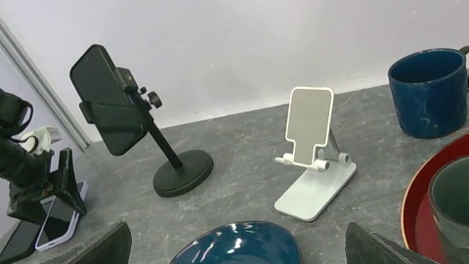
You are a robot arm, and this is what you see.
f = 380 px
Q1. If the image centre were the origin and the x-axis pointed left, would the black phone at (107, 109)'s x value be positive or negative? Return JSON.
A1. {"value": "positive"}

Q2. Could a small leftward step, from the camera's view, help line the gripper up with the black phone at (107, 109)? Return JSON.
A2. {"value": "yes"}

